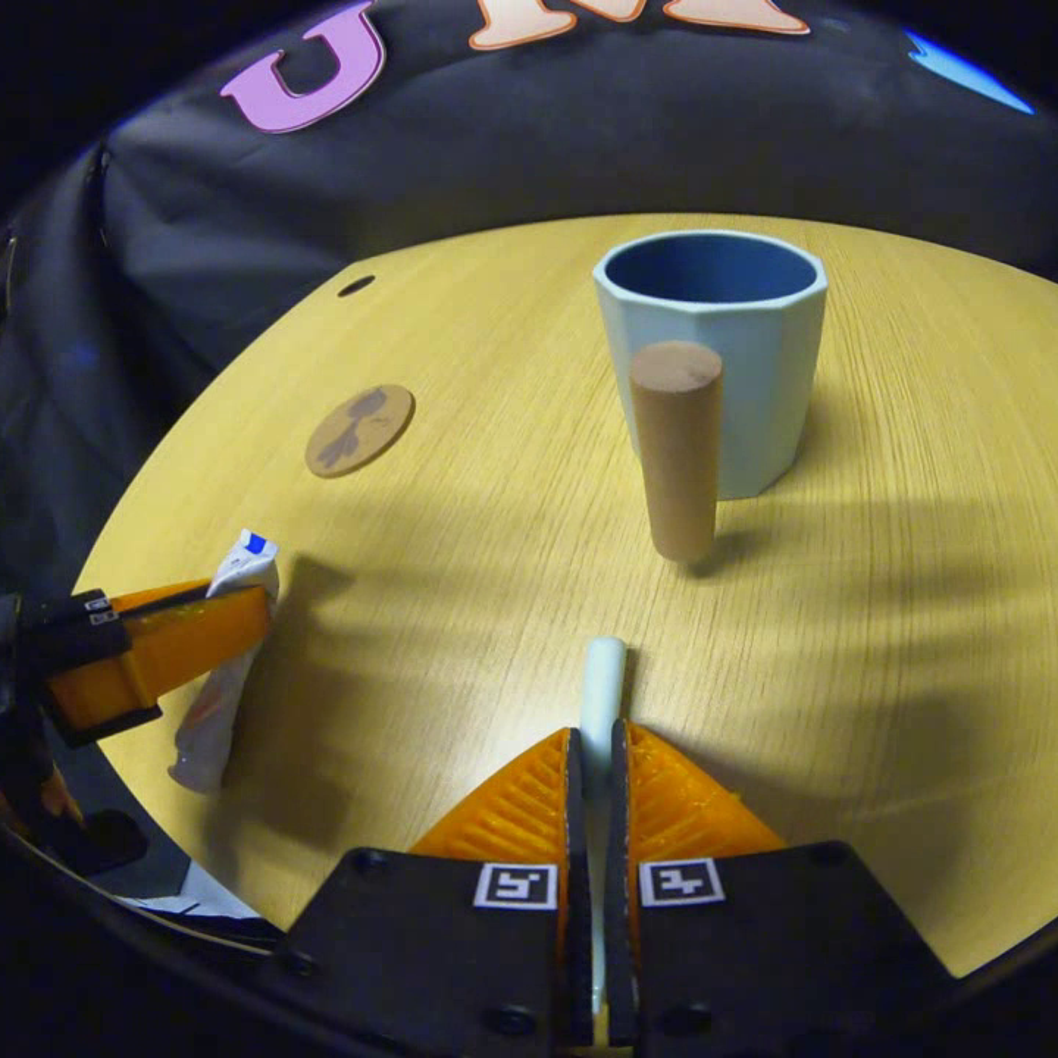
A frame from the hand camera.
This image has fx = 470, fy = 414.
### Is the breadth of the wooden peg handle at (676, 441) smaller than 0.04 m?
Yes.

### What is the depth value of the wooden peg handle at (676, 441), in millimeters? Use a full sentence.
In this image, the depth of the wooden peg handle at (676, 441) is roughly 105 mm.

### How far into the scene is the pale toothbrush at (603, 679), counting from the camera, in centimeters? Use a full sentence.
The pale toothbrush at (603, 679) has a depth from the camera of 14.5 cm.

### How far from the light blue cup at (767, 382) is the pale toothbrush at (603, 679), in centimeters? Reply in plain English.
Straight-line distance, the pale toothbrush at (603, 679) to the light blue cup at (767, 382): 11.8 cm.

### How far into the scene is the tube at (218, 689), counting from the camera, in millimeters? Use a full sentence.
Relative to the camera, the tube at (218, 689) sits at a depth of 153 mm.

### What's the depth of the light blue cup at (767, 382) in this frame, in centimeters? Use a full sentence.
In camera coordinates, the light blue cup at (767, 382) has a depth of 12.9 cm.

